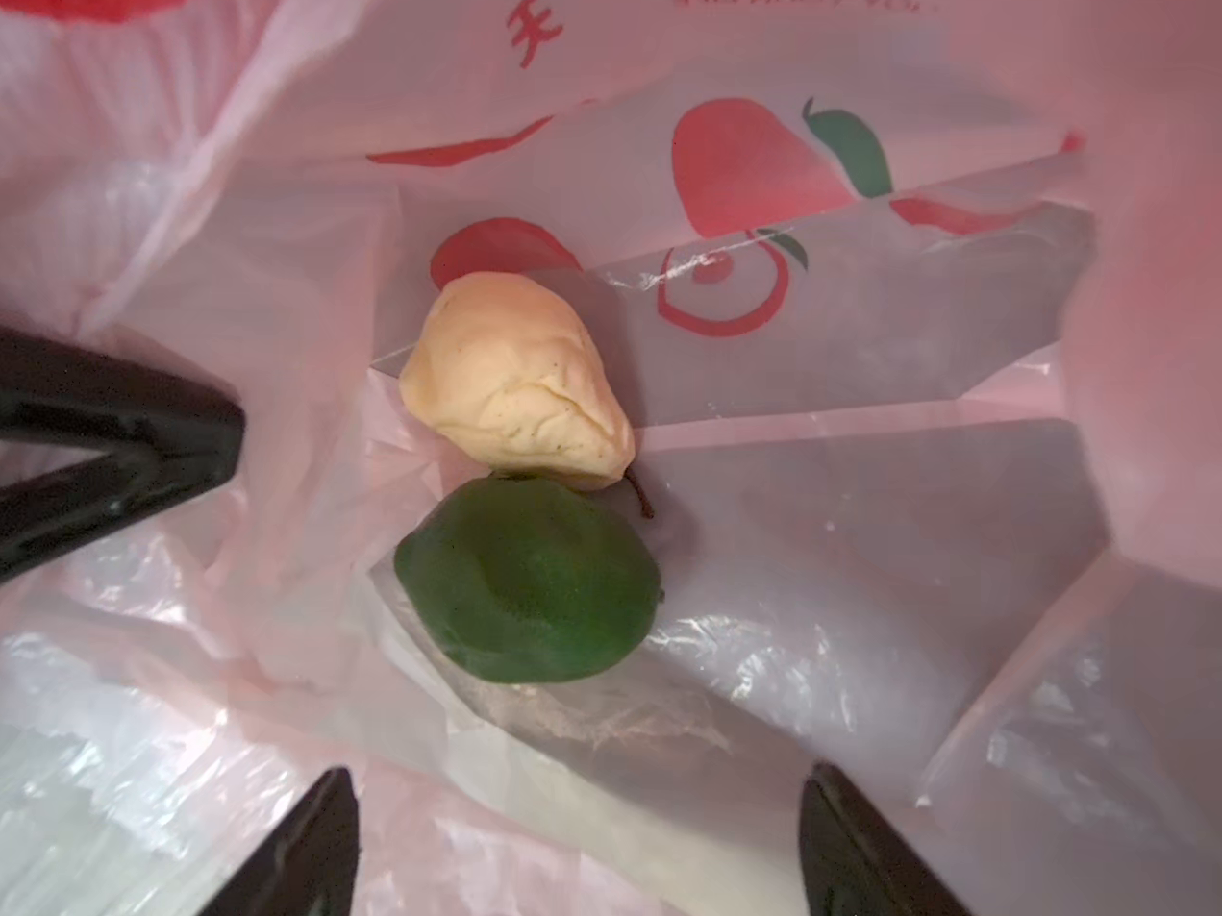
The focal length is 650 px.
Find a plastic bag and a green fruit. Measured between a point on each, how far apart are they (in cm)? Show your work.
Plastic bag: at (250, 108), depth ~ 6.9 cm
Green fruit: at (526, 572), depth ~ 19.7 cm
Gap in the image plane ~ 7.4 cm
Depth gap = 19.7 - 6.9 = 12.8 cm
Straight-line distance = sqrt(gap in the image plane**2 + depth gap**2) = sqrt(7.4**2 + 12.8**2) = 14.8 cm
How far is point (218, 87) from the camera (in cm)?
6.7
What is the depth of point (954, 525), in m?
0.23
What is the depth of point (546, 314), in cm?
22.2
